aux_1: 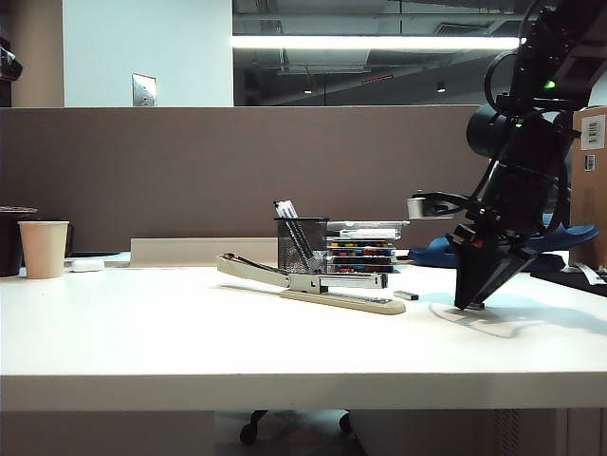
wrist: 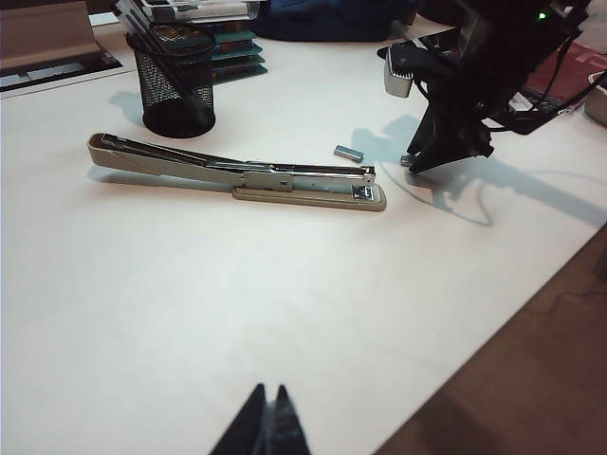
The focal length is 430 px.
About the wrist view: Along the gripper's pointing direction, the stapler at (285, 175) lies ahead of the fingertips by 13 in.
